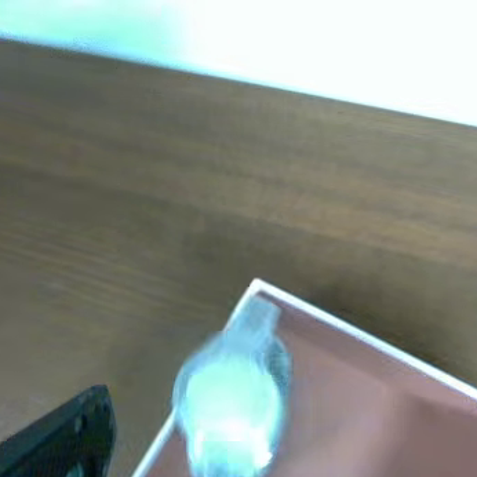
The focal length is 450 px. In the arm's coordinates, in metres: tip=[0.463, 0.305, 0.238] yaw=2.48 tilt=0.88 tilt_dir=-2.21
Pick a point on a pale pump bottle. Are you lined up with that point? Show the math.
Pale pump bottle: pixel (228, 406)
Where the gripper would land if lowered vertically: (302, 446)
Gap right in the picture: about -0.025 m
Gap up in the picture: about 0.008 m
Picture right, in the arm's axes = (cos(yaw), sin(yaw)) = (cos(2.48), sin(2.48)) = (-0.789, 0.614)
Picture up, in the arm's axes = (-sin(yaw), cos(yaw)) = (-0.614, -0.789)
Move = gap right * picture right + gap up * picture up = -0.025 * (-0.789, 0.614) + 0.008 * (-0.614, -0.789) = (0.015, -0.022) m
Goal = tip + move = (0.463, 0.305) + (0.015, -0.022) = (0.478, 0.283) m
Distance to move = sqrt(0.015^2 + (-0.022)^2) = 0.027 m
Lined up (within 0.02 m)? 0.027 >= 0.02, so no
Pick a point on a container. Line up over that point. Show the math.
Container: pixel (406, 441)
Where the gripper would land if lowered vertically: (302, 446)
Gap right in the picture: about 0.072 m
Gap up in the picture: about 0.002 m
Picture right, in the arm's axes = (cos(yaw), sin(yaw)) = (cos(2.48), sin(2.48)) = (-0.789, 0.614)
Picture up, in the arm's axes = (-sin(yaw), cos(yaw)) = (-0.614, -0.789)
Move = gap right * picture right + gap up * picture up = 0.072 * (-0.789, 0.614) + 0.002 * (-0.614, -0.789) = (-0.058, 0.043) m
Goal = tip + move = (0.463, 0.305) + (-0.058, 0.043) = (0.405, 0.348) m
Distance to move = sqrt((-0.058)^2 + 0.043^2) = 0.072 m
Already lined up (within 0.02 m)? 0.072 >= 0.02, so no
